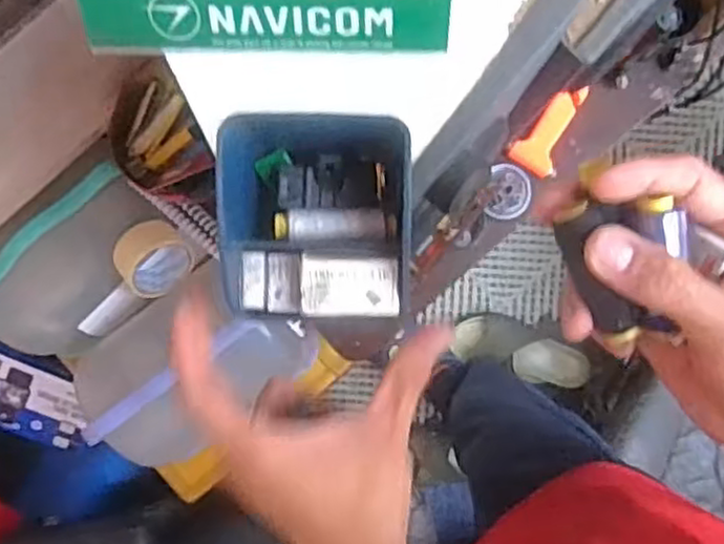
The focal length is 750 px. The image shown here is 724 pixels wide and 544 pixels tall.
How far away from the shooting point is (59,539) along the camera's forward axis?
106.2 centimetres

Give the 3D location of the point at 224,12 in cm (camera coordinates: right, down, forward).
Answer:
(-7.8, -14.8, 42.9)

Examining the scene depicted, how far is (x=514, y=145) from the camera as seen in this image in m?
0.902

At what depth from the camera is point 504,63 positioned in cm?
45.5

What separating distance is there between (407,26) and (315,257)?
0.150 m

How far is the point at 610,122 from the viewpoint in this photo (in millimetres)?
927

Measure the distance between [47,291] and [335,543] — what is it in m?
0.855

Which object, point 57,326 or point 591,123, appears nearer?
point 591,123

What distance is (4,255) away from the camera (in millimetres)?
930

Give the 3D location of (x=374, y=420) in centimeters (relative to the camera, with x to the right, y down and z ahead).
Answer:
(0.6, 7.7, 39.0)

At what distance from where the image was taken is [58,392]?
4.010ft

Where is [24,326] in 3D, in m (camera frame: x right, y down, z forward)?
(-0.510, 0.082, 1.141)

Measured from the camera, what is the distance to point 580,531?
0.570 metres

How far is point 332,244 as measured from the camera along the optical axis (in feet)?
1.307

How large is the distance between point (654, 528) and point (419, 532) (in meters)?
0.810

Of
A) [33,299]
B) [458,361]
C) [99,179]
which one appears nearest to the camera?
[99,179]

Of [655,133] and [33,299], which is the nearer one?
[33,299]

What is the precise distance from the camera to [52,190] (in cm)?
92.5

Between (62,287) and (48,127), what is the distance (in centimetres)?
29.9

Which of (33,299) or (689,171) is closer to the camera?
(689,171)

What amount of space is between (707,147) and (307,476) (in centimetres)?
133.7

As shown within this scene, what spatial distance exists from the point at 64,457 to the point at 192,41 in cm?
102.9

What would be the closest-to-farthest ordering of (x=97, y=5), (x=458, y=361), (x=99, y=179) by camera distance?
(x=97, y=5) → (x=99, y=179) → (x=458, y=361)
